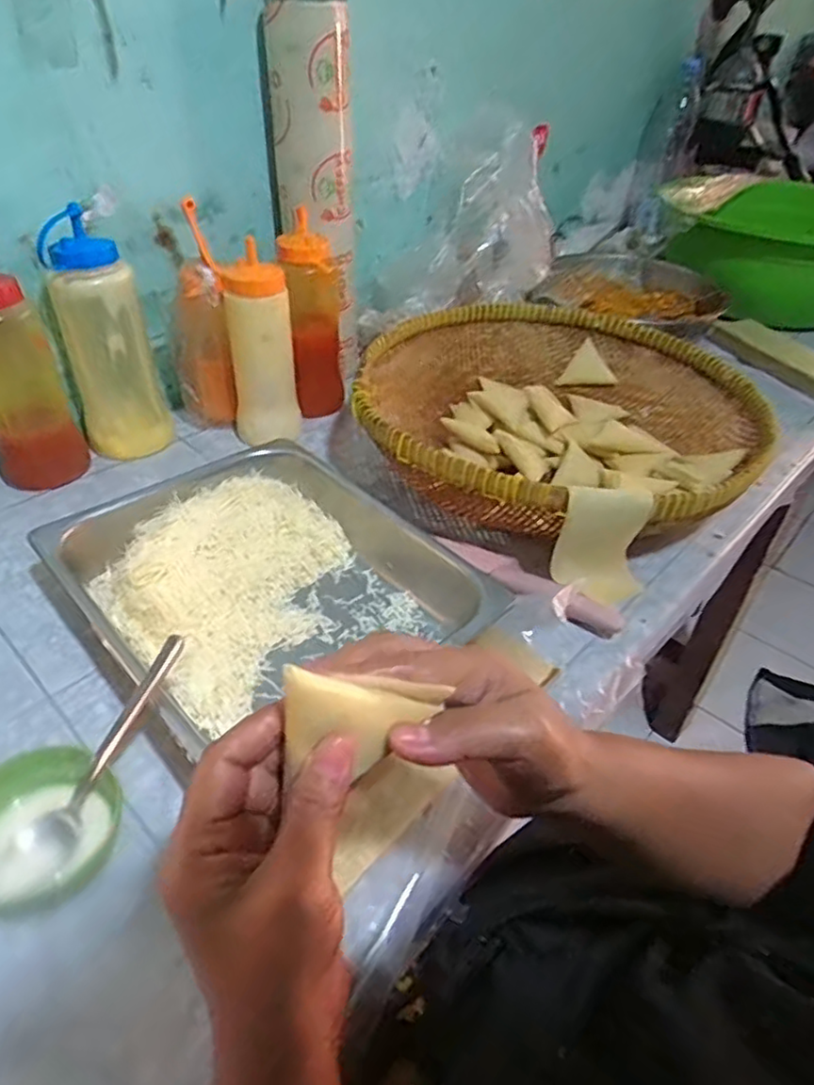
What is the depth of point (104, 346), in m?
0.676
